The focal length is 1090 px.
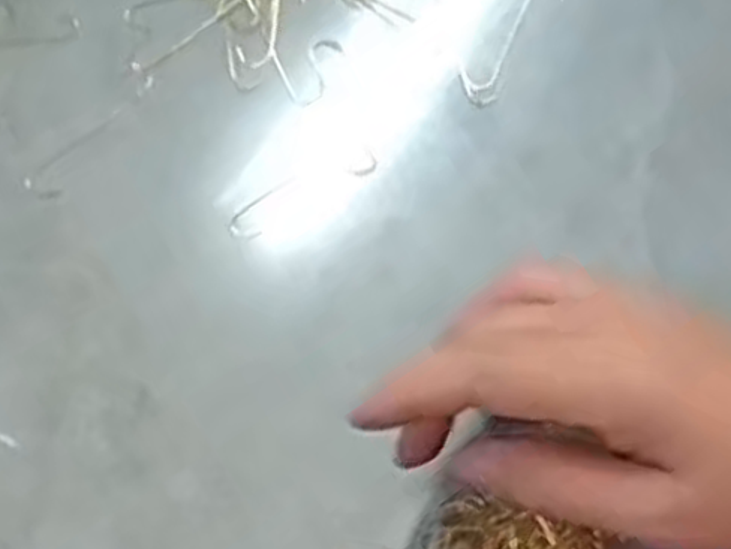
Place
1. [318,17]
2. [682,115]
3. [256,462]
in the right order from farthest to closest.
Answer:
[318,17], [682,115], [256,462]

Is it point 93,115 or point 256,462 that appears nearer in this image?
point 256,462

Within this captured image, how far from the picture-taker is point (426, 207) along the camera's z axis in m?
0.396

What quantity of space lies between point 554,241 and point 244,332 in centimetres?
11.4

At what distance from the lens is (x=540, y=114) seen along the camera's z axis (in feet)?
1.342

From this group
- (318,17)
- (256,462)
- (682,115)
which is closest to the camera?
(256,462)

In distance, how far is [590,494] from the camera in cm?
28.3

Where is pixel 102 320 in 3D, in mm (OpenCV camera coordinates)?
(-89, 16, 391)

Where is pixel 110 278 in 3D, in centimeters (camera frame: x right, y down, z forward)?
(-8.8, 0.1, 39.8)

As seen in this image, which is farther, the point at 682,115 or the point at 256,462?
the point at 682,115

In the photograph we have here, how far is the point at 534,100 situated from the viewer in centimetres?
41.1

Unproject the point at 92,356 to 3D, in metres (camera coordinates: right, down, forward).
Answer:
(-0.091, 0.028, 0.386)

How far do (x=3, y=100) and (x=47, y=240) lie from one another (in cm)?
6.8

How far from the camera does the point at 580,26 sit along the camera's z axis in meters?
0.425

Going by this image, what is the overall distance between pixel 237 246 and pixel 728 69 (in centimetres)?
19.9

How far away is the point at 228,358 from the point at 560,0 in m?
0.194

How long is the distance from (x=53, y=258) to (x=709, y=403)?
0.790 feet

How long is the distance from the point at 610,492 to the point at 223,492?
13.6cm

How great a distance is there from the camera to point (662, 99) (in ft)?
1.327

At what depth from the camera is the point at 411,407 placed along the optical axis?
0.952 ft

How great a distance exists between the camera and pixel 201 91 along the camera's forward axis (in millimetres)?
430

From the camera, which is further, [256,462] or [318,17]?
[318,17]

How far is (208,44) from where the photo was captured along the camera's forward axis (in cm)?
43.9
